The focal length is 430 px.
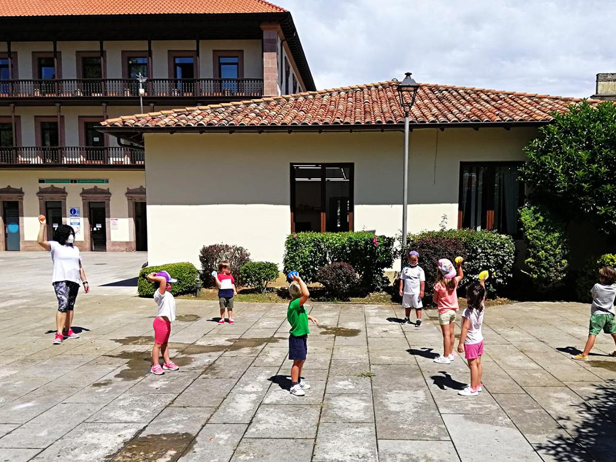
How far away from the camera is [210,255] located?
11368mm

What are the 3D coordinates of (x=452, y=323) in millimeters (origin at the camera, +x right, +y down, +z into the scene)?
(2030, 1292, 5867)

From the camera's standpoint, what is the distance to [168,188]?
12.1 m

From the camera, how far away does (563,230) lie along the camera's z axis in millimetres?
9813

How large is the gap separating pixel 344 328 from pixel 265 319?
172 centimetres

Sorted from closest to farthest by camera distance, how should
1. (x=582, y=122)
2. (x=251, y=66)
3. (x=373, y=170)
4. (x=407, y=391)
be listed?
(x=407, y=391)
(x=582, y=122)
(x=373, y=170)
(x=251, y=66)

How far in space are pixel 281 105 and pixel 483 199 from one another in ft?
21.8

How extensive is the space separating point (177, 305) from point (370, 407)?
6641mm

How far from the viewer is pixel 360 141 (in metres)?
11.7

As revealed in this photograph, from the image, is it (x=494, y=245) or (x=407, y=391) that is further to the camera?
(x=494, y=245)

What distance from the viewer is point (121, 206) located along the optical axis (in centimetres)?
2565

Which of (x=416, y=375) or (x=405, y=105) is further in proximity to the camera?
(x=405, y=105)

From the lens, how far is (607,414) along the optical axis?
13.9 feet

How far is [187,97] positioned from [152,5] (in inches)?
234

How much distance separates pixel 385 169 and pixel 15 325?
9.05 metres

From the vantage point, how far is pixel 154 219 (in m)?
12.2

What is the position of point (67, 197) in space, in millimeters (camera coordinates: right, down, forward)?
(-14090, -1992, 25739)

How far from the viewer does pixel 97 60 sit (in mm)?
26273

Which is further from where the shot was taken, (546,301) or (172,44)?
(172,44)

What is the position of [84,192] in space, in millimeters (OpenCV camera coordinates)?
(-13053, -2271, 25654)

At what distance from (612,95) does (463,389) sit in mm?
36983

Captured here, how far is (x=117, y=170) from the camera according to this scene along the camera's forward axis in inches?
1000

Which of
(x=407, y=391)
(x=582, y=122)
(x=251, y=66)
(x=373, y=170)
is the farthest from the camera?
(x=251, y=66)
